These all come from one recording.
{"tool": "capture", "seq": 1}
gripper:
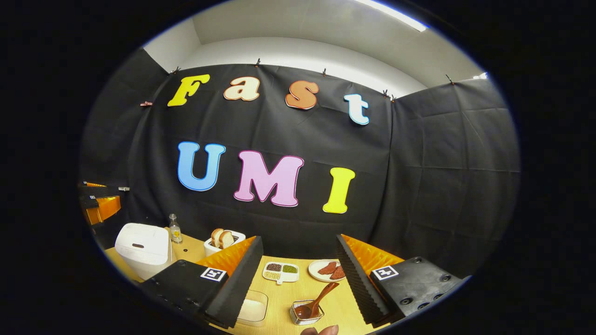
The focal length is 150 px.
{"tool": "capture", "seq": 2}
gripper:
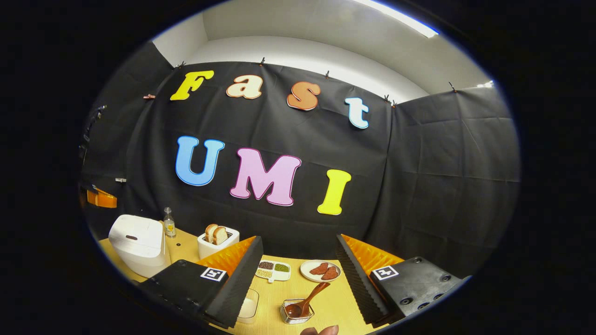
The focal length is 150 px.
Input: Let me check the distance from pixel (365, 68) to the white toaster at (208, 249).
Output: 186.4 cm
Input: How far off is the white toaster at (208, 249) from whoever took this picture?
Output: 41.4 cm
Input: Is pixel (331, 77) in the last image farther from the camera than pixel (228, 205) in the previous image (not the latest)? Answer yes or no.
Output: Yes
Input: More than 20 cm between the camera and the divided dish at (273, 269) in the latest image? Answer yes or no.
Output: Yes
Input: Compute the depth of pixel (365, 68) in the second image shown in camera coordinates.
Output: 101.9 cm
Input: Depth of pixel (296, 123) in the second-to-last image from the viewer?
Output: 82.0 cm
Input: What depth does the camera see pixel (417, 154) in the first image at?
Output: 70.5 cm
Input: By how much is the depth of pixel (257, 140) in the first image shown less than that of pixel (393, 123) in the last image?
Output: 13.2 cm
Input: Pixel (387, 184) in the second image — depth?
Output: 87.2 cm
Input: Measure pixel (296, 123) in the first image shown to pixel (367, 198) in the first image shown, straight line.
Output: 67.3 cm
